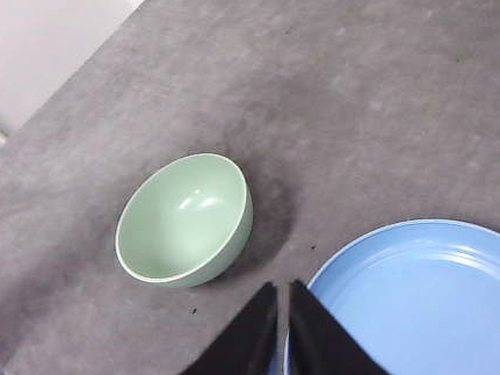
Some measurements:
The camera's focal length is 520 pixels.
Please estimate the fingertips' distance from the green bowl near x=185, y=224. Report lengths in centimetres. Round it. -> 44
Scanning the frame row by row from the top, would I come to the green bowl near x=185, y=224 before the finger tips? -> yes
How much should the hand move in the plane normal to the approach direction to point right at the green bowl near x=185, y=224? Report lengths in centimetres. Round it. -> left: 10, down: 18
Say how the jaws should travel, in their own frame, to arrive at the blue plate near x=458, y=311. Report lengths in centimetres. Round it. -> right: 13, down: 16, forward: 22
